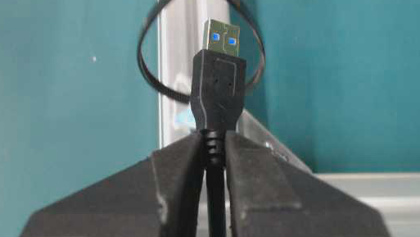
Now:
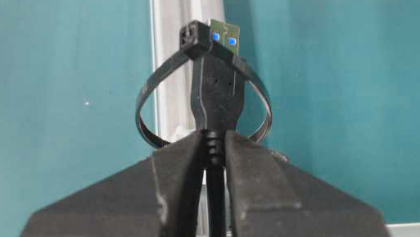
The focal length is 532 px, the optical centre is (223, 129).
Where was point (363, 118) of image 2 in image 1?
[359, 82]
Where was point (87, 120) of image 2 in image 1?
[94, 74]
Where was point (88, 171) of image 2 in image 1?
[94, 121]
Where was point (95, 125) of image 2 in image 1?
[102, 79]
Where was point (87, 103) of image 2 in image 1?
[94, 59]
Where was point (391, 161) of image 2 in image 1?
[385, 123]
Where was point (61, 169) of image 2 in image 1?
[69, 118]
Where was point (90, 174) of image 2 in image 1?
[96, 123]
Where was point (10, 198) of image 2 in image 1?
[20, 142]
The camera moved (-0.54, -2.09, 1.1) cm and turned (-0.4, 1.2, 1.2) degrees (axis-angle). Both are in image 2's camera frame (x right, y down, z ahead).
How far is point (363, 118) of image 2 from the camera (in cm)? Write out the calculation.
Same point in image 1: (359, 82)
Lens distortion: small
Without the rotation = (359, 82) rotated by (0.4, -1.2, -1.2) degrees = (346, 76)
Parallax in y = 76 − 118 = -42 px
Pixels from centre = 76 − 129 = -53 px
Depth = (focal length × move down − pixels from centre × move ahead) ÷ parallax = (532 × (-2.09) − (-53) × 1.1) ÷ (-42) = (-1111.88 − (-58.3)) ÷ (-42) = -1053.58 ÷ (-42) = 25.1 cm
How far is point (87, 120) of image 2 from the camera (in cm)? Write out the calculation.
Same point in image 1: (94, 74)
Lens distortion: small
Without the rotation = (94, 74) rotated by (0.4, -1.2, -1.2) degrees = (81, 73)
Parallax in y = 73 − 120 = -47 px
Pixels from centre = 73 − 129 = -56 px
Depth = (focal length × move down − pixels from centre × move ahead) ÷ parallax = (532 × (-2.09) − (-56) × 1.1) ÷ (-47) = (-1111.88 − (-61.6)) ÷ (-47) = -1050.28 ÷ (-47) = 22.3 cm
